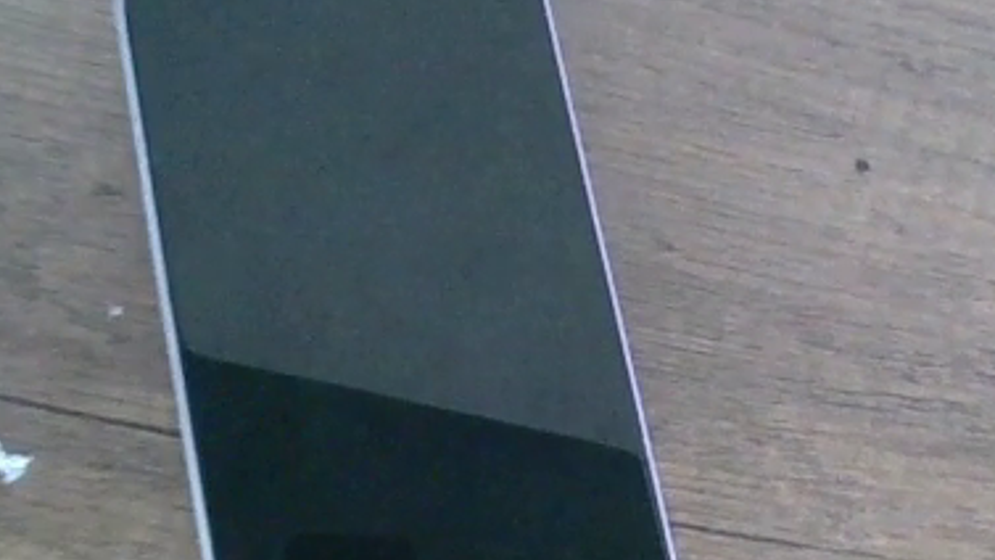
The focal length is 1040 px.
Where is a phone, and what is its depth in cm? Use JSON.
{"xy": [405, 368], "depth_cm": 16.3}
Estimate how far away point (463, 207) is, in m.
0.168
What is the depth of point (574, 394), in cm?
16.6
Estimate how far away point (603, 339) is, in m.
0.169
